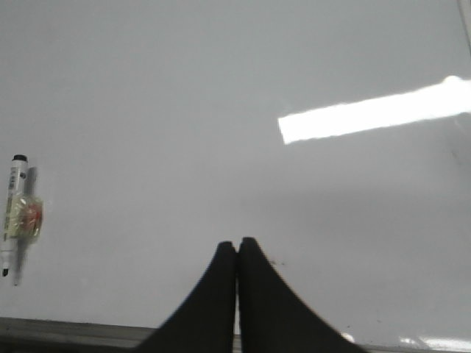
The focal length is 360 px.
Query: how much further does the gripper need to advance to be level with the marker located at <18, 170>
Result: about 0.280 meters
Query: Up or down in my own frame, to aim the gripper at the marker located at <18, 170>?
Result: down
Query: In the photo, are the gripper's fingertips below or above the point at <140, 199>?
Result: below
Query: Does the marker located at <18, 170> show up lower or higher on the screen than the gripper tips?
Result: higher
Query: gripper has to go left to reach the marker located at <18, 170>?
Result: yes
